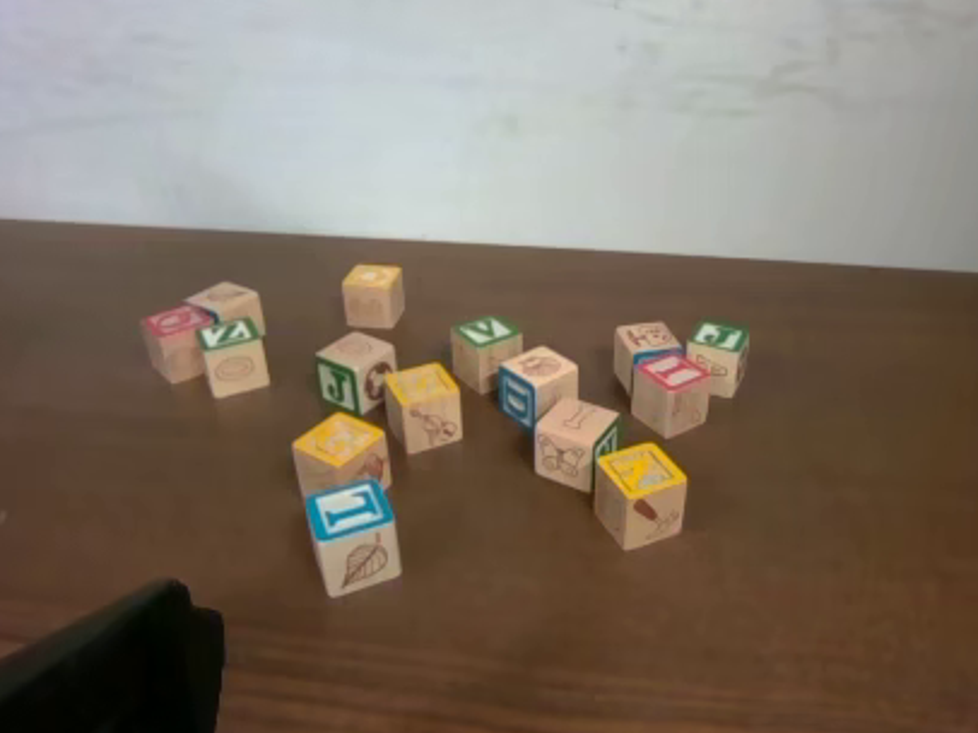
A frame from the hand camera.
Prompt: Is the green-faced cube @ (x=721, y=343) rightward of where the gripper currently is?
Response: Yep

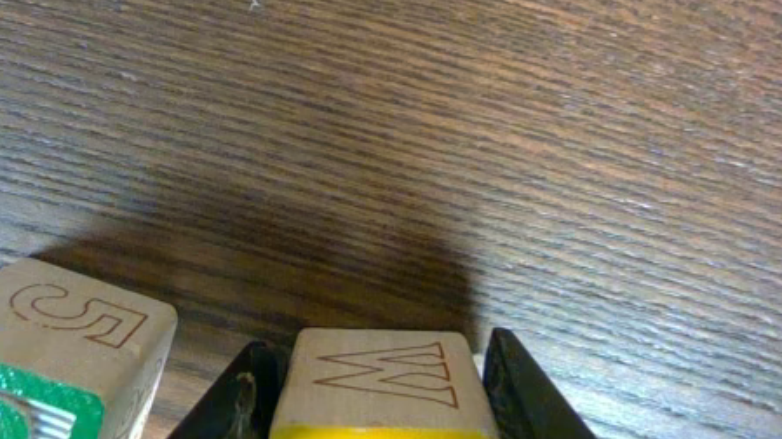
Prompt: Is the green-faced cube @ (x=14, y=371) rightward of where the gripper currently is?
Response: Nope

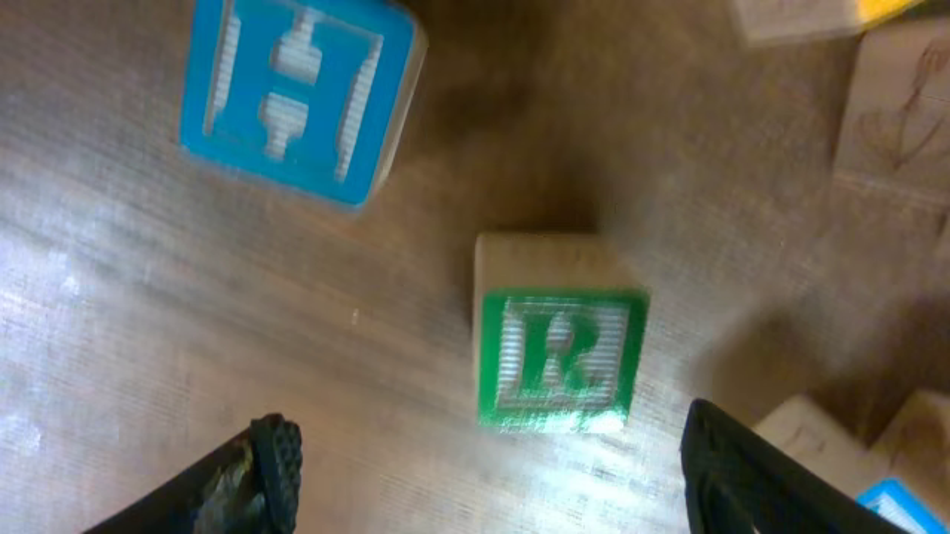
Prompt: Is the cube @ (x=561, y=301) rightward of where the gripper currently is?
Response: Yep

